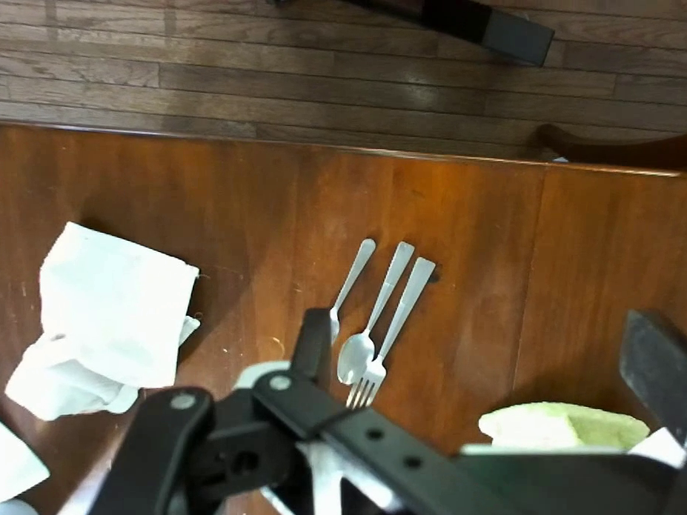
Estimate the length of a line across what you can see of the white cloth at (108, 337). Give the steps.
Real span ≈ 13.6 cm
Opposite edges: (41, 315), (175, 359)
Apparent span = √((175 − 41)² + (359 − 315)²) = 141 px
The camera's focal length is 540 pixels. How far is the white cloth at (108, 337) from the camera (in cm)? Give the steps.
Distance = focal length × real span / apparent span = 540 × 13.6 / 141 = 52.1 cm
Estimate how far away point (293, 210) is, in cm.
54.1
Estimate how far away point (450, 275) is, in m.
0.551
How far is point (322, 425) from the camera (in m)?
0.096
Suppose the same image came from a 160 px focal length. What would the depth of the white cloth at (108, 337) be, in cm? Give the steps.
Distance = focal length × real span / apparent span = 160 × 13.6 / 141 = 15.4 cm
